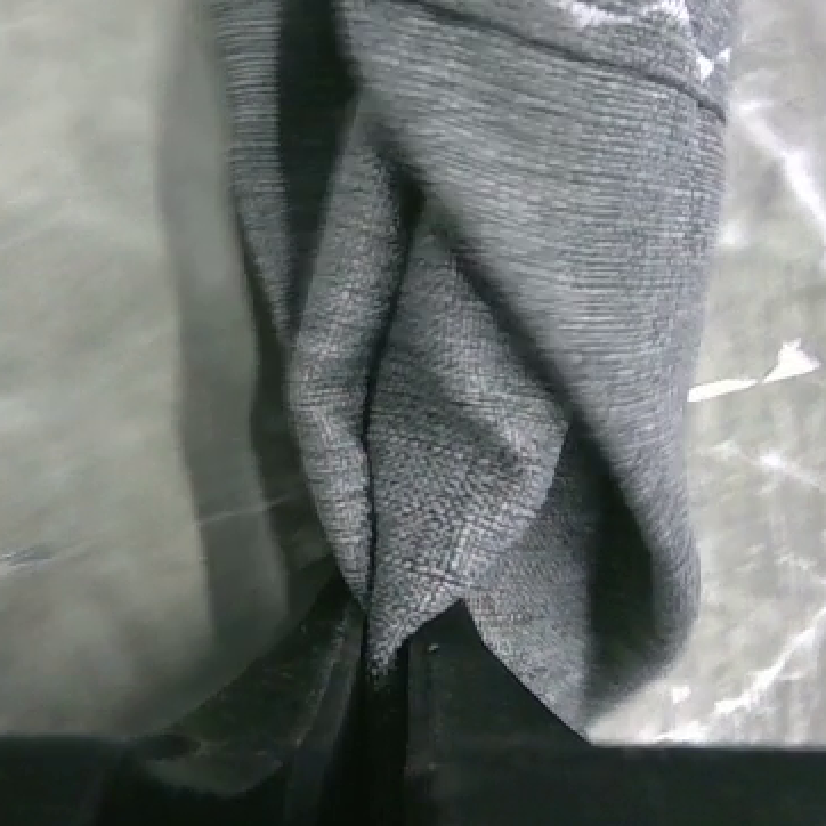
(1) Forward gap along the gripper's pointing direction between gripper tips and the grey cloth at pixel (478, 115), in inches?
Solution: Roughly 1.0in.
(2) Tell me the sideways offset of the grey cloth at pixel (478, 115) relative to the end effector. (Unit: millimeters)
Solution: Approximately 12mm to the right.
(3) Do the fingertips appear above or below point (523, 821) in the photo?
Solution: In the photo, the fingertips are above point (523, 821).
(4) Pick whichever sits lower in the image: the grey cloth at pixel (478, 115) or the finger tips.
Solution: In the image, the finger tips appear lower than the grey cloth at pixel (478, 115).
